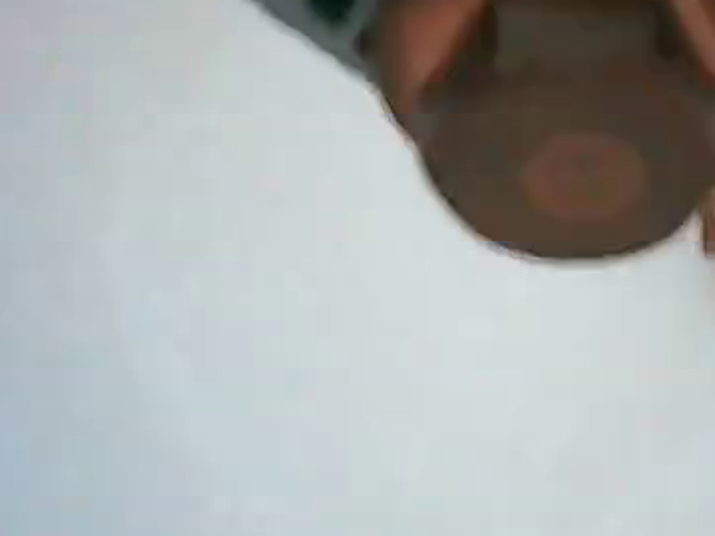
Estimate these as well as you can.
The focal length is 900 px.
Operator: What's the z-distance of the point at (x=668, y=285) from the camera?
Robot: 206 mm
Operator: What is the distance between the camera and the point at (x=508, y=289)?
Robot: 204 mm
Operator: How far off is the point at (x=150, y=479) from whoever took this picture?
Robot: 211 mm
